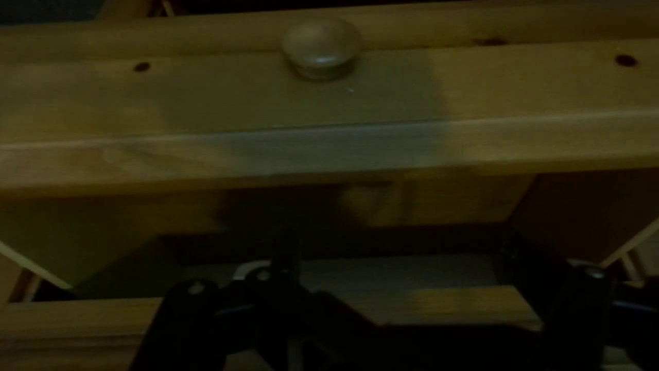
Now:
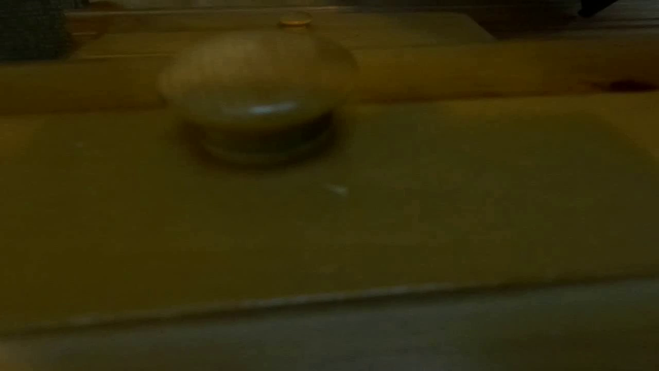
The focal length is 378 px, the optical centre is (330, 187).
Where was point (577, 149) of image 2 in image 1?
[442, 76]
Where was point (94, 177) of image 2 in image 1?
[253, 84]
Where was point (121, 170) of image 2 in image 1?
[261, 82]
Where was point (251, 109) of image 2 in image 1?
[312, 60]
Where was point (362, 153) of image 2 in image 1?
[354, 76]
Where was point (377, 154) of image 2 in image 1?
[360, 77]
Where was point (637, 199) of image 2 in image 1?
[452, 96]
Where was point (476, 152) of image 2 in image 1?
[400, 76]
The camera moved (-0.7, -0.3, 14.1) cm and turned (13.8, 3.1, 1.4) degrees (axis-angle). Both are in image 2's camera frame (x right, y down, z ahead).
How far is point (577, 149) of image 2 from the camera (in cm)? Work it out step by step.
Match in image 1: (442, 76)
Lens distortion: small
Without the rotation = (442, 76) rotated by (-13.8, -3.1, -1.4) degrees = (415, 169)
Shift in x = 415 − 577 = -162 px
Pixels from centre = 415 − 330 = 85 px
Depth = (focal length × move right − pixels from centre × move ahead) / shift = (378 × (-0.7) − 85 × 14.1) / (-162) = (-264.6 − 1198.5) / (-162) = -1463.1 / (-162) = 9.0 cm
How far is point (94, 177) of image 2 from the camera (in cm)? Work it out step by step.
Match in image 1: (253, 84)
Lens distortion: small
Without the rotation = (253, 84) rotated by (-13.8, -3.1, -1.4) degrees = (233, 179)
Shift in x = 233 − 94 = 139 px
Pixels from centre = 233 − 330 = -97 px
Depth = (focal length × move right − pixels from centre × move ahead) / shift = (378 × (-0.7) − (-97) × 14.1) / 139 = (-264.6 − (-1367.7)) / 139 = 1103.1 / 139 = 7.9 cm
